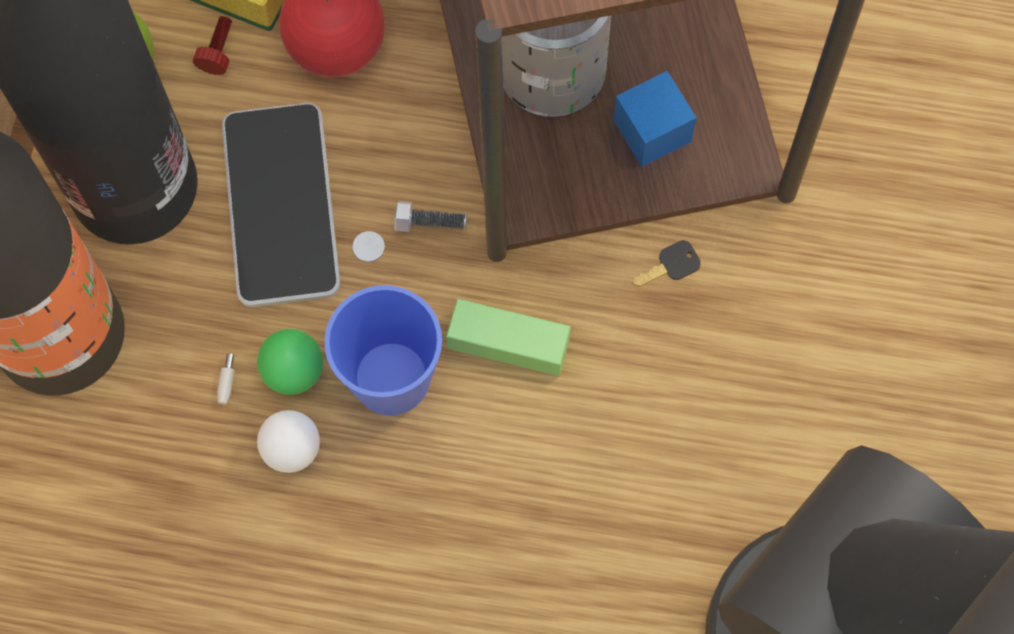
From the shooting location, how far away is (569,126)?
1303mm

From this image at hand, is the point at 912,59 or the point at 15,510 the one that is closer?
the point at 15,510

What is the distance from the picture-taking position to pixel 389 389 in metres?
1.25

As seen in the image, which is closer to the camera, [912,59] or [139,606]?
[139,606]

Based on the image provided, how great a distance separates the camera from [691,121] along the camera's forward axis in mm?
1264

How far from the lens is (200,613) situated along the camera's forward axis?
3.958 feet

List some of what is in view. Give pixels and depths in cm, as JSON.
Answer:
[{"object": "ball", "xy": [288, 441], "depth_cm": 120.2}, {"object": "can", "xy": [556, 66], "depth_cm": 122.9}]

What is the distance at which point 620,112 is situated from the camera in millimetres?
1277

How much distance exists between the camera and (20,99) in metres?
1.08

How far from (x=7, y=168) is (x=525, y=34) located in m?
0.35

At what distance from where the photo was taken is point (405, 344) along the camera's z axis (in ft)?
4.12

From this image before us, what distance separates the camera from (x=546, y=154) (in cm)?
129.7

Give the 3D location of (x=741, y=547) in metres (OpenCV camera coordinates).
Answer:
(0.149, 0.147, 1.217)

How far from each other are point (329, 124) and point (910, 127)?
0.40m

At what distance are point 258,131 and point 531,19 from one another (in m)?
0.37

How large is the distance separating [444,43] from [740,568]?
0.42 m

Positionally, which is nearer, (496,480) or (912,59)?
(496,480)

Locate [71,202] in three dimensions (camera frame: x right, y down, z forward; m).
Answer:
(-0.284, -0.075, 1.245)
